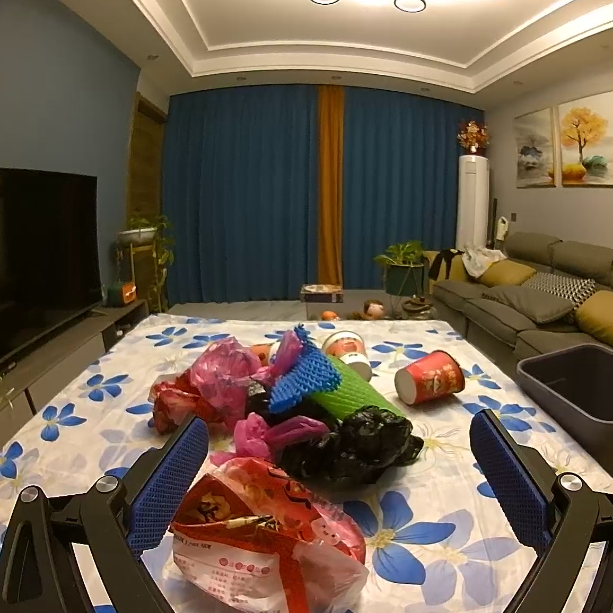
Prompt: Give your best guess for how wide the red paper cup @ (428, 385) is. Give it in centimetres. Round it. Say it as you would aloud.
Response: Six centimetres

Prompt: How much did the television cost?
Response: The photo can't tell its price.

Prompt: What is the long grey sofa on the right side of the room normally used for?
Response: It is normally used for sitting or lounging on.

Prompt: Can you tell me whether the white paper cup @ (349, 350) or the pink plastic bag @ (269, 435) is closer to the camera?
Response: The pink plastic bag

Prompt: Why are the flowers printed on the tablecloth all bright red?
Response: The flowers on the tablecloth are not red; they are mostly blue.

Prompt: Looking at this photo, is the red paper cup @ (428, 385) or the black plastic bag @ (354, 446) farther from where the picture was taken?
Response: The red paper cup

